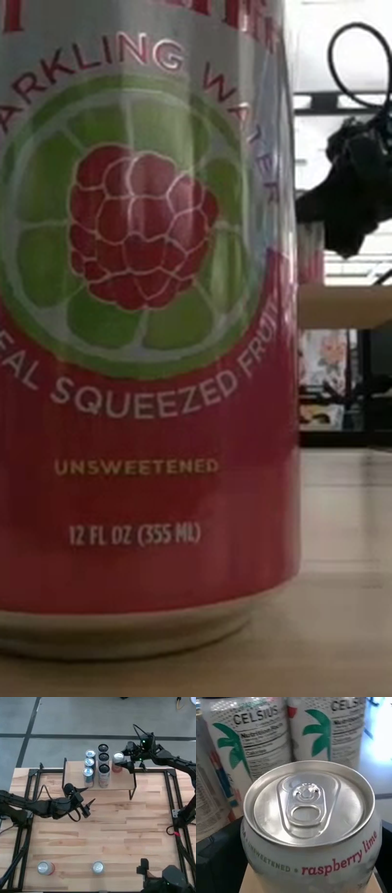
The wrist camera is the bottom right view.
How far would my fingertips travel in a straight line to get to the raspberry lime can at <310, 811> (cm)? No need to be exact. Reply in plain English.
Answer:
I'd put it at 4 cm.
